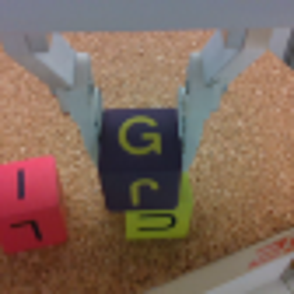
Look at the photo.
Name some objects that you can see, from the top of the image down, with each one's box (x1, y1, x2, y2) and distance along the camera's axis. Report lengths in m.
- red cube: [0, 158, 66, 252], 0.186 m
- yellow-green cube: [126, 172, 192, 238], 0.196 m
- white box: [147, 228, 294, 294], 0.263 m

